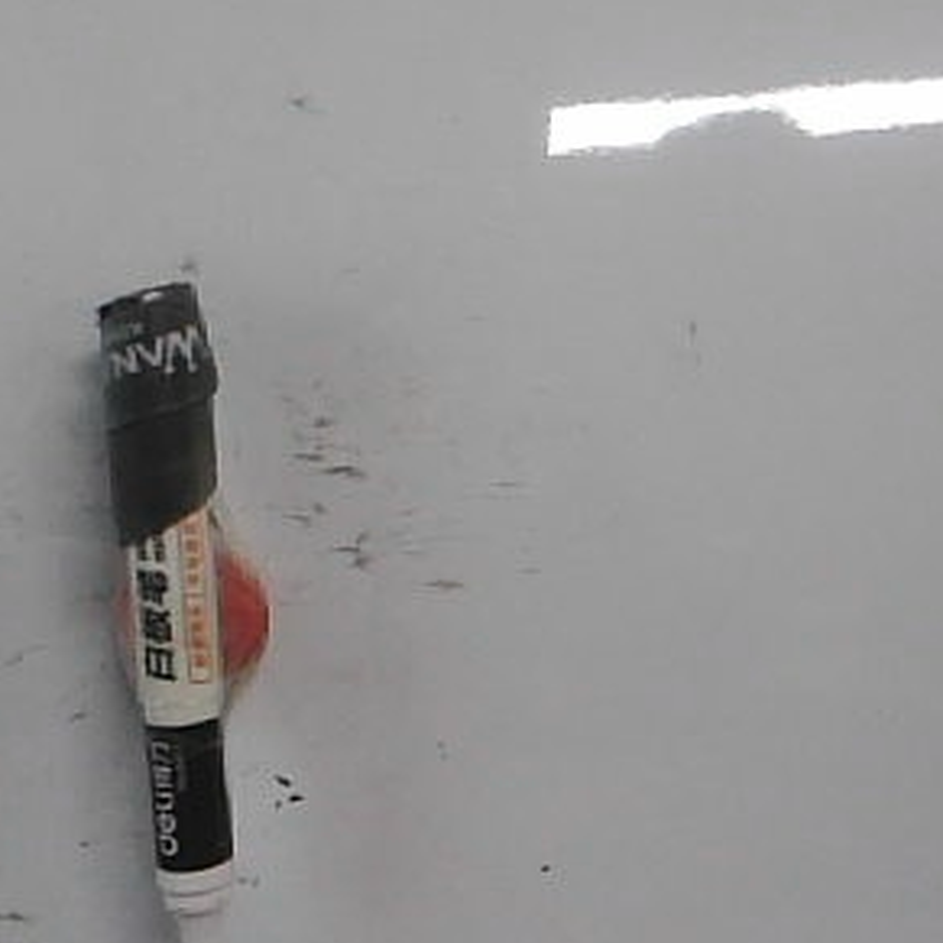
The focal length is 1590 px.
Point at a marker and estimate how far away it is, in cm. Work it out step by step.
Position in the image: (153, 351)
Opposite edges: (124, 652), (221, 646)
Size in the image = √((221 - 124)² + (652 - 646)²) = 97 px
Actual size ≈ 1.8 cm
Distance from the camera = focal length · actual size / size in the image = 1590 · 1.8 / 97 = 29.5 cm
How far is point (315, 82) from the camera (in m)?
0.315
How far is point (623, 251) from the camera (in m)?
0.321
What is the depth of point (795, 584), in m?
0.327
